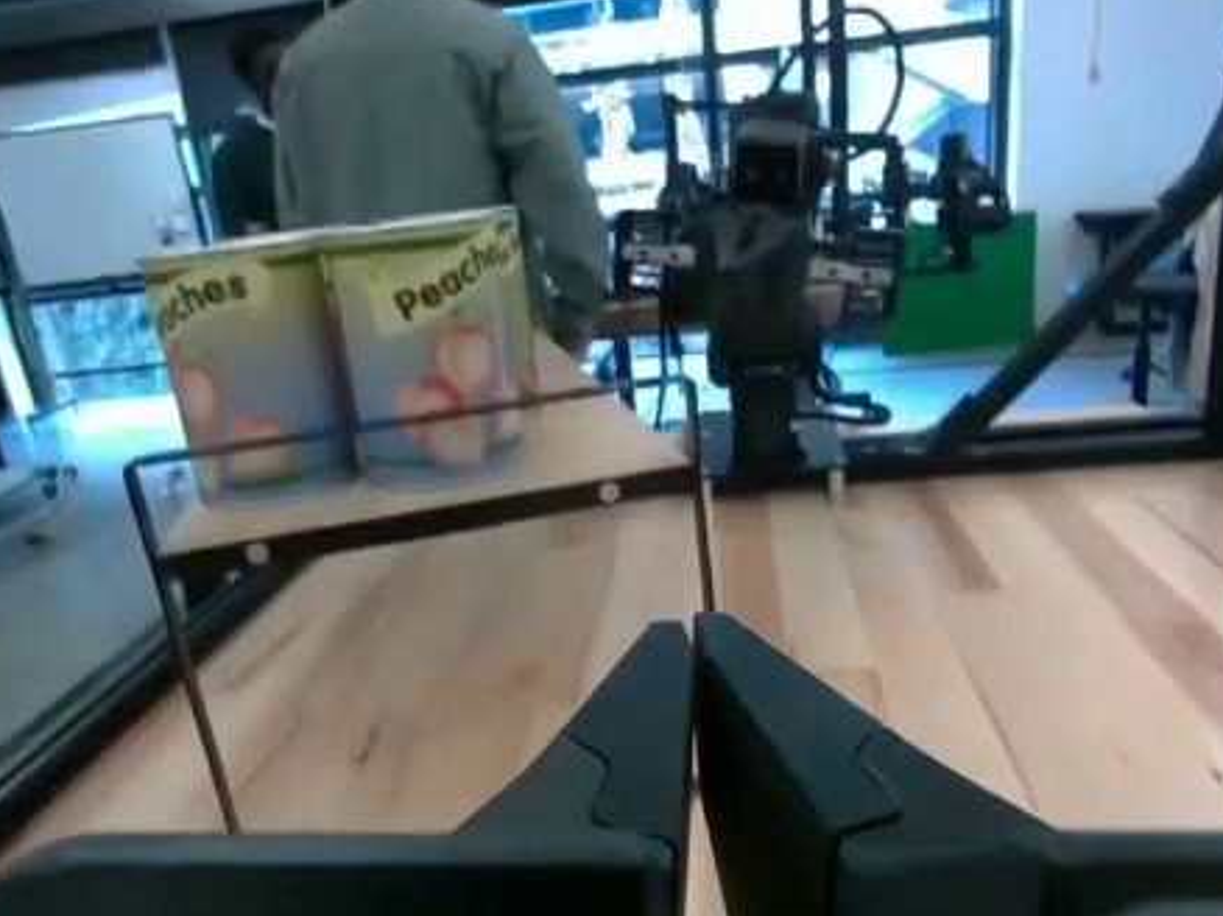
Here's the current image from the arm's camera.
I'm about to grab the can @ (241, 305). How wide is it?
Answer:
6.2 cm
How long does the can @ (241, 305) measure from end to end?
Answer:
9.6 cm
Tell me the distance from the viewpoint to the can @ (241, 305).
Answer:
33.1 cm
